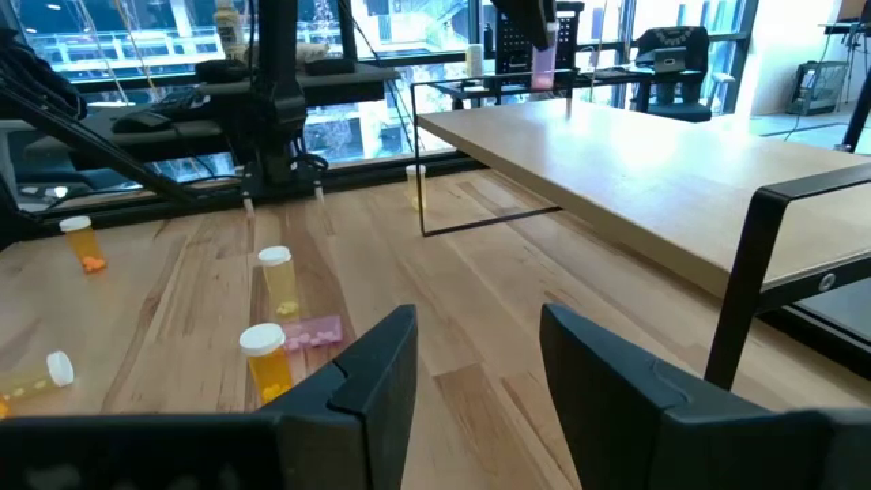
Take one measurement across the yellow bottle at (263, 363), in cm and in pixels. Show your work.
Physical size ≈ 2.3 cm
Endpoints: (250, 368), (287, 354)
Size in the image = √((287 - 250)² + (368 - 354)²) = 40 px
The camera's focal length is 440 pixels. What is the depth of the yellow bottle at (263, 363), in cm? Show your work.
Distance from the camera = focal length × physical size / size in the image = 440 × 2.3 / 40 = 25.3 cm
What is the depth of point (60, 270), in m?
0.510
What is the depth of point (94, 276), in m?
0.489
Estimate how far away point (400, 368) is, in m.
0.080
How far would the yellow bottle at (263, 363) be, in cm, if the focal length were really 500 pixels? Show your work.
Distance from the camera = focal length × physical size / size in the image = 500 × 2.3 / 40 = 28.8 cm
